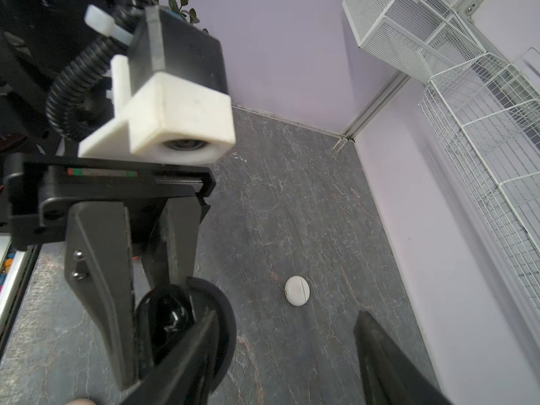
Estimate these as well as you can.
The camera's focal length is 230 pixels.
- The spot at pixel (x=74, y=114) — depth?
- 121mm
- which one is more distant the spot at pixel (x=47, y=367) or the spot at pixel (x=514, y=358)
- the spot at pixel (x=514, y=358)
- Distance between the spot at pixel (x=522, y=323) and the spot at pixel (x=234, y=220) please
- 569mm
